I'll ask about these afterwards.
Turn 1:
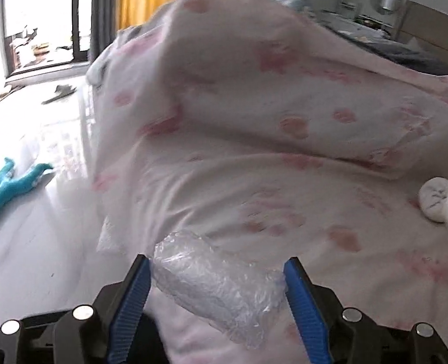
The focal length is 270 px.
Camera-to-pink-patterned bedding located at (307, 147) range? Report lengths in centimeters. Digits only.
28.9
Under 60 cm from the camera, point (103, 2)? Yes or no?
no
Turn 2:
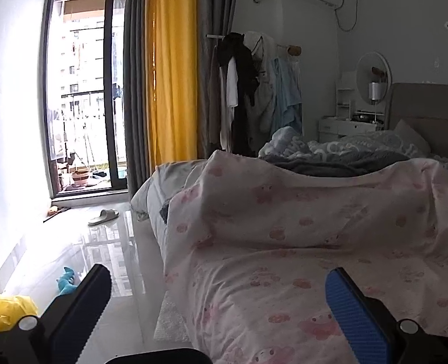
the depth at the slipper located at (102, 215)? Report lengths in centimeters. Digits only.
184.2
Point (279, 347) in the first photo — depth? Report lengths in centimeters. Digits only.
13.8
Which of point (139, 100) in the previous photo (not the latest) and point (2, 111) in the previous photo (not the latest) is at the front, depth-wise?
point (139, 100) in the previous photo (not the latest)
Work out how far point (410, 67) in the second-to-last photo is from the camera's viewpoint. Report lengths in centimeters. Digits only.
39.3
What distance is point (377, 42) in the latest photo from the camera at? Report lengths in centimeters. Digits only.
210.1
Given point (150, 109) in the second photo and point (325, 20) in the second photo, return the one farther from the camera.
point (325, 20) in the second photo
